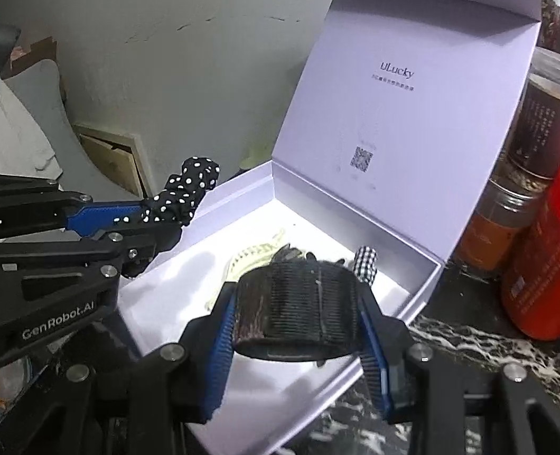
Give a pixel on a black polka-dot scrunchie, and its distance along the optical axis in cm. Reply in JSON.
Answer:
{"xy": [187, 188], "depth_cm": 18.3}

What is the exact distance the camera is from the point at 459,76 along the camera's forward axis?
215 millimetres

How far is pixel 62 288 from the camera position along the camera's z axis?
98mm

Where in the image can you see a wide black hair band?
(298, 310)

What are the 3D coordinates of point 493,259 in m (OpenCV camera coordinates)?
(0.212, 0.036, 0.273)

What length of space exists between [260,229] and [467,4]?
0.319m

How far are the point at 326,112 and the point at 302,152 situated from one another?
0.163 ft

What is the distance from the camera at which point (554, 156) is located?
191 millimetres

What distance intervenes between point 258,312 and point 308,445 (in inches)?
6.88

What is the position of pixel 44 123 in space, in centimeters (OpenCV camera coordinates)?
(-64.1, -26.4, 67.6)

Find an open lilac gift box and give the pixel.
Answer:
[419,289]

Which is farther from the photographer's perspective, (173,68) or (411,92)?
(173,68)

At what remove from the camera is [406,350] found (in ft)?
0.243

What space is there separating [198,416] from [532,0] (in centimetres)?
30.8

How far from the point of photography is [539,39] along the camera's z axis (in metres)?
0.210

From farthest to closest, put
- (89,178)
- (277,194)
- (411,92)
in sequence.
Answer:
1. (89,178)
2. (277,194)
3. (411,92)

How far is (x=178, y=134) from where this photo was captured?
68.9 cm

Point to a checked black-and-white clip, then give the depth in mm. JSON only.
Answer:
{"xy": [364, 262], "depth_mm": 277}

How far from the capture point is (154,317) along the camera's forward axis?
291 mm

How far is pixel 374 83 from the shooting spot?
10.68 inches

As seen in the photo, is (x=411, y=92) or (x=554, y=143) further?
(x=411, y=92)
